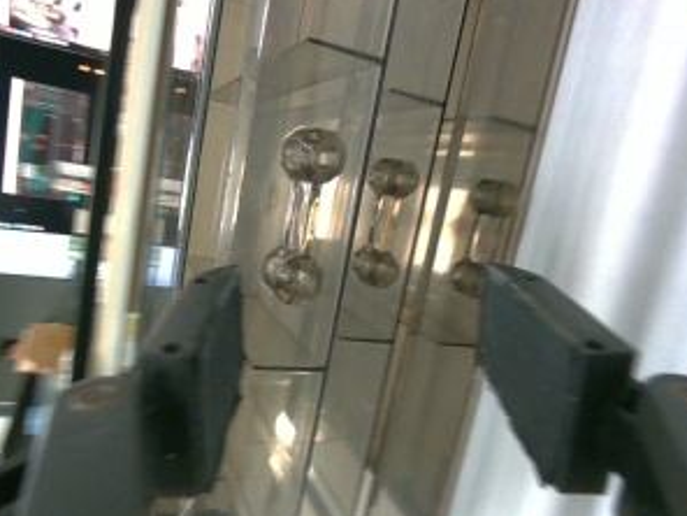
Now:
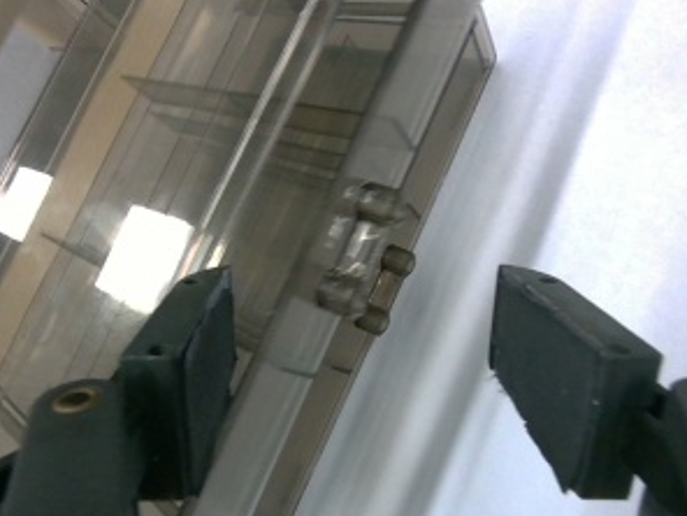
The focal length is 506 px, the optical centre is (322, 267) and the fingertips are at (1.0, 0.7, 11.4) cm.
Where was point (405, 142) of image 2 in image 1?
[360, 58]
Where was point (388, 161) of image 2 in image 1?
[341, 91]
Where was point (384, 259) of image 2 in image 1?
[476, 201]
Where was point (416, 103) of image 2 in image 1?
[369, 8]
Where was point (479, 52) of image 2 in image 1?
out of view
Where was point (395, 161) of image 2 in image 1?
[357, 86]
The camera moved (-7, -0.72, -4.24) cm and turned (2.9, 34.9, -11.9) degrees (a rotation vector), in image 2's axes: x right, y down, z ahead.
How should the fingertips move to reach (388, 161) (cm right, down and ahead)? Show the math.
Same point in image 1: (341, 91)
Lens distortion: small
Without the rotation = (341, 91) rotated by (-2.9, -34.9, 11.9) degrees = (45, 68)
Disparity in x = 45 - 388 = -343 px
Pixels from centre = 45 - 322 = -277 px
Depth = (focal length * move right - pixels from centre * move ahead) / disparity = (506 * (-7) - (-277) * (-4.24)) / (-343) = (-3542 - 1174.48) / (-343) = -4716.48 / (-343) = 13.8 cm
Right of the camera = (x - centre x) * depth / focal length = (388 - 322) * 13.8 / 506 = 1.8 cm
Down from the camera = (y - centre y) * depth / focal length = (161 - 267) * 13.8 / 506 = -2.9 cm
From the fingertips = (right, down, depth) - fingertips = (1.8, -2.9, 13.8) - (1.0, 0.7, 11.4) = (0.8, -3.6, 2.4) cm
If I closed now, would that point be between the fingertips? no
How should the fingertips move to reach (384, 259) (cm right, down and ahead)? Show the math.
Same point in image 1: (476, 201)
Lens distortion: small
Without the rotation = (476, 201) rotated by (-2.9, -34.9, 11.9) degrees = (168, 228)
Disparity in x = 168 - 384 = -216 px
Pixels from centre = 168 - 322 = -154 px
Depth = (focal length * move right - pixels from centre * move ahead) / disparity = (506 * (-7) - (-154) * (-4.24)) / (-216) = (-3542 - 652.96) / (-216) = -4194.96 / (-216) = 19.4 cm
Right of the camera = (x - centre x) * depth / focal length = (384 - 322) * 19.4 / 506 = 2.4 cm
Down from the camera = (y - centre y) * depth / focal length = (259 - 267) * 19.4 / 506 = -0.3 cm
From the fingertips = (right, down, depth) - fingertips = (2.4, -0.3, 19.4) - (1.0, 0.7, 11.4) = (1.4, -1.0, 8.0) cm
If I closed now, would that point be between the fingertips? no
